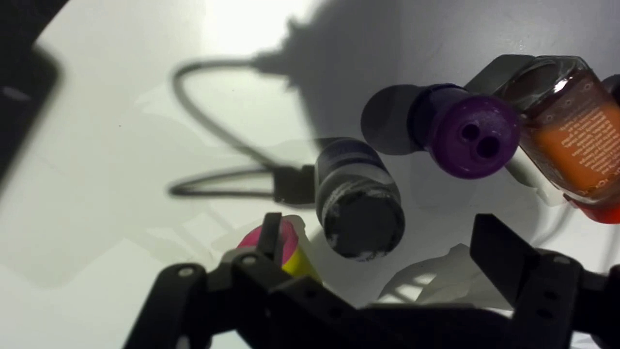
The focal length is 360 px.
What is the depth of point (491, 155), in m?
0.186
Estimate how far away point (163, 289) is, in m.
0.099
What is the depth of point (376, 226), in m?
0.170
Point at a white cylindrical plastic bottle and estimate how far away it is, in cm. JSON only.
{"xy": [360, 200], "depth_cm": 16.6}
